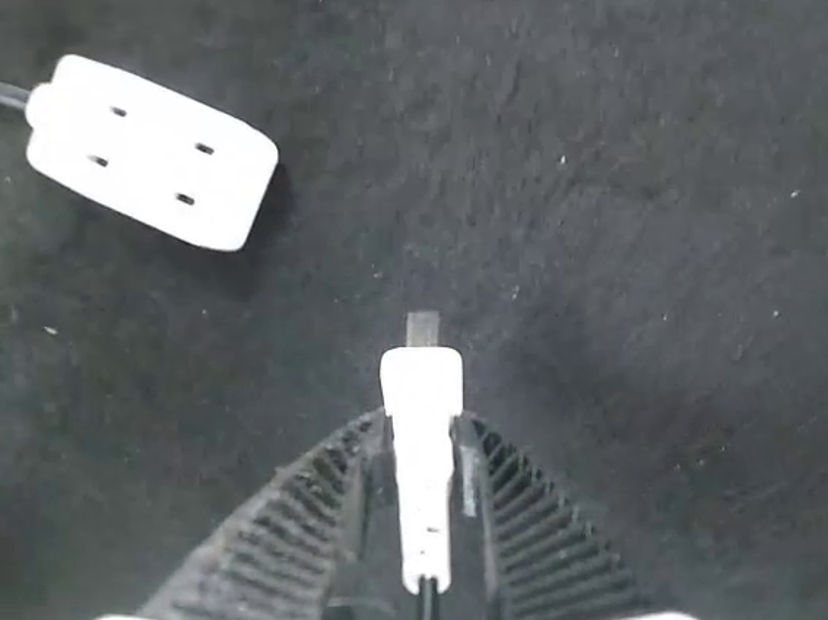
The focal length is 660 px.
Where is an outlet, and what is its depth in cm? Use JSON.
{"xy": [154, 150], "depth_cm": 14.5}
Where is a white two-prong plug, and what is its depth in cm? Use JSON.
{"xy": [419, 394], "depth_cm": 11.8}
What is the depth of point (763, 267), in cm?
16.6
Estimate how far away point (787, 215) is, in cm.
16.5
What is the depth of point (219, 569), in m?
0.08
